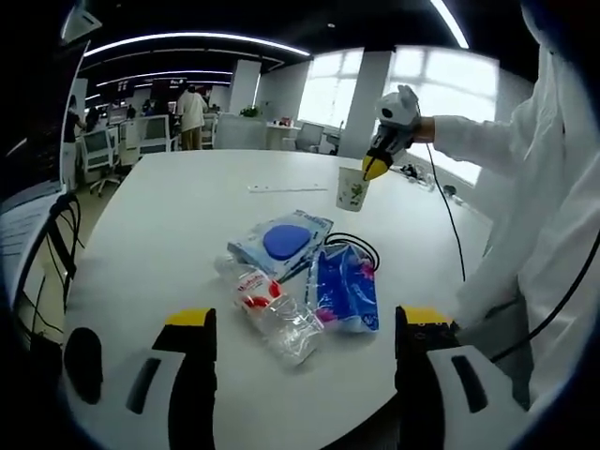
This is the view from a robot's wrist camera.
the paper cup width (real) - 5.7 centimeters
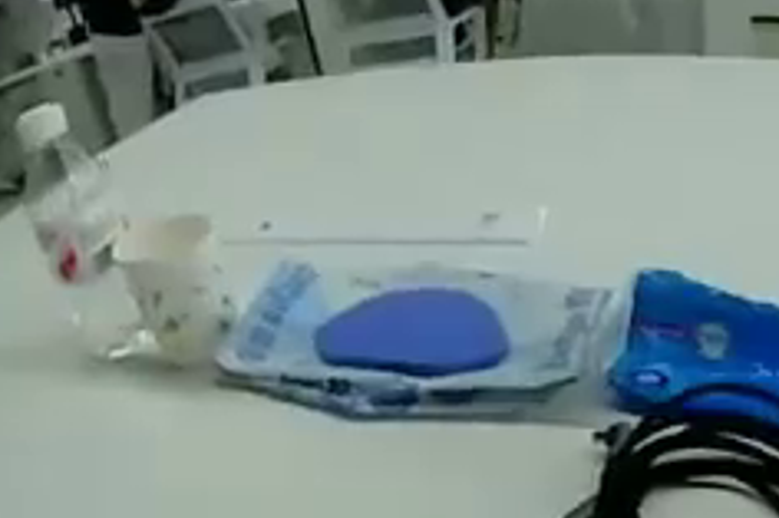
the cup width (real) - 5.4 centimeters
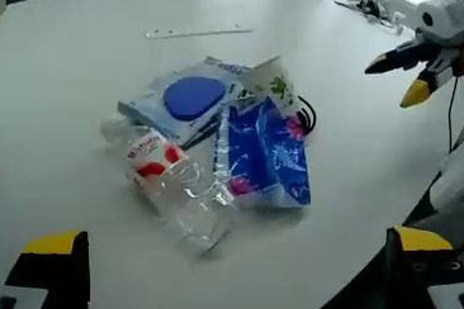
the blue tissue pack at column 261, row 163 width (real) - 10.7 centimeters
